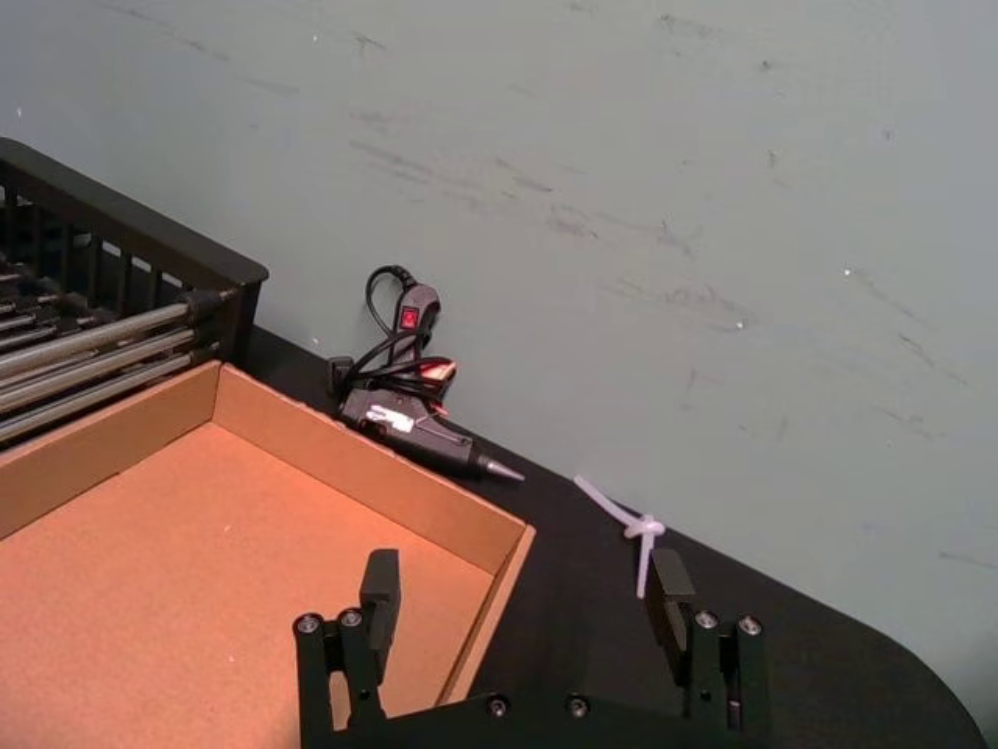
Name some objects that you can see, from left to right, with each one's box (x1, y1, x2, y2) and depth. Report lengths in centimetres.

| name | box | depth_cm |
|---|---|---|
| cardboard box | [0, 362, 533, 749] | 27.3 |
| metal rod | [0, 329, 195, 414] | 25.4 |
| metal rod | [0, 303, 189, 378] | 24.9 |
| metal rod | [0, 353, 193, 443] | 25.6 |
| black glue gun | [326, 265, 524, 481] | 38.9 |
| white zip tie | [574, 474, 666, 599] | 38.7 |

